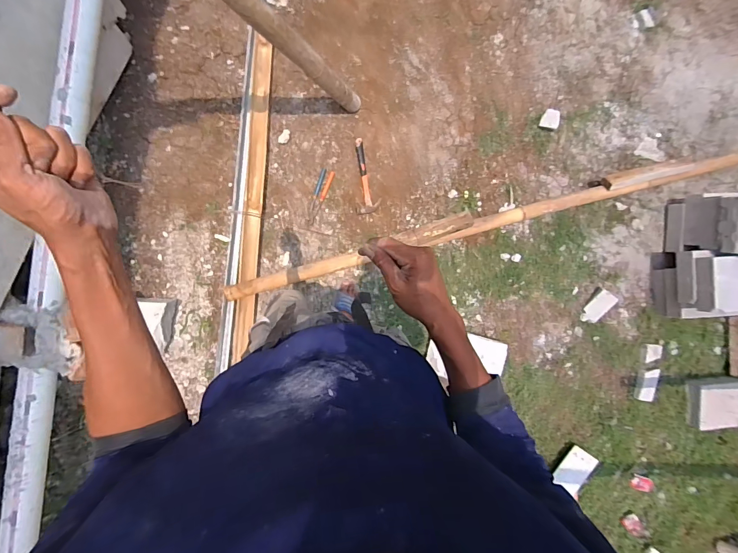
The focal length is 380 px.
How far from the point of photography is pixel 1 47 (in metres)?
1.00

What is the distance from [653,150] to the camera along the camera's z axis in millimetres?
1572

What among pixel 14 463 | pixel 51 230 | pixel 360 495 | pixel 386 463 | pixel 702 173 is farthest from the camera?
pixel 702 173

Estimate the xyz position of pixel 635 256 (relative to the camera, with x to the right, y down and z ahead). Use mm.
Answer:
(1125, -83, 1601)

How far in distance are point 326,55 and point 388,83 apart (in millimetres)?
247

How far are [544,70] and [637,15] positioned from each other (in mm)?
463

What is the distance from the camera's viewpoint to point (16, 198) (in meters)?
0.31

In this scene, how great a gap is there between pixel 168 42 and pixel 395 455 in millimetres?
1606

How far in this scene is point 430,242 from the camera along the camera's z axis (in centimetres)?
137.8

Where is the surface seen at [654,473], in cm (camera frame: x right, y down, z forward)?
(128.5, 88.7, 170.8)

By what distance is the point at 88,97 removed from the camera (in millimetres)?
1132

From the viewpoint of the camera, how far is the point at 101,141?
1.32 meters

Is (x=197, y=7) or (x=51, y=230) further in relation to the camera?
(x=197, y=7)

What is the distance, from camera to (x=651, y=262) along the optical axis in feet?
5.26

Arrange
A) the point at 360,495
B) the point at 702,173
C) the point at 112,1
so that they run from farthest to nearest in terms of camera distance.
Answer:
the point at 702,173, the point at 112,1, the point at 360,495

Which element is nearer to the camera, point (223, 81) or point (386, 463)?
point (386, 463)

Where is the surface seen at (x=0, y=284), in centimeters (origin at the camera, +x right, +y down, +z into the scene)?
(-98.1, 2.2, 101.1)

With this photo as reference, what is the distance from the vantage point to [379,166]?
148.3 cm

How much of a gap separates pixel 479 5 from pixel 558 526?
5.611 ft

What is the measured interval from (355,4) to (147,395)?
1.52 metres

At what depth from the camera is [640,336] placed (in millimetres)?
1615

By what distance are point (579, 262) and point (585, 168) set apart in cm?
38.6

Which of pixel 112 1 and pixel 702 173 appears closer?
pixel 112 1
